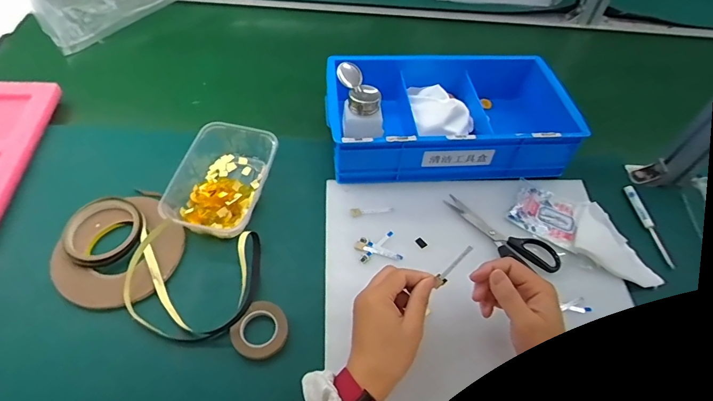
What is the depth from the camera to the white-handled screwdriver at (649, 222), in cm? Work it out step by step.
Edge pixels: (627, 186), (673, 269)
Actual size across the line of sight ≈ 13.0 cm
Apparent size = √((673 - 627)² + (269 - 186)²) = 95 px
Focal length ≈ 420 px
Depth = focal length · actual size / apparent size = 420 · 13.0 / 95 = 57.5 cm
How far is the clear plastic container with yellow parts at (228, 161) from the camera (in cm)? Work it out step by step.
Edge pixels: (241, 125), (195, 232)
Actual size across the line of sight ≈ 15.8 cm
Apparent size = √((241 - 195)² + (232 - 125)²) = 116 px
Depth = focal length · actual size / apparent size = 420 · 15.8 / 116 = 57.2 cm
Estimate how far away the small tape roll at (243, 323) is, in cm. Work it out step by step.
Edge pixels: (229, 330), (289, 330)
Actual size across the line of sight ≈ 6.8 cm
Apparent size = 289 - 229 = 60 px
Depth = focal length · actual size / apparent size = 420 · 6.8 / 60 = 47.6 cm
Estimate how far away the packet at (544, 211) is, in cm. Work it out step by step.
Edge pixels: (508, 210), (575, 238)
Actual size across the line of sight ≈ 9.9 cm
Apparent size = √((575 - 508)² + (238 - 210)²) = 73 px
Depth = focal length · actual size / apparent size = 420 · 9.9 / 73 = 57.0 cm
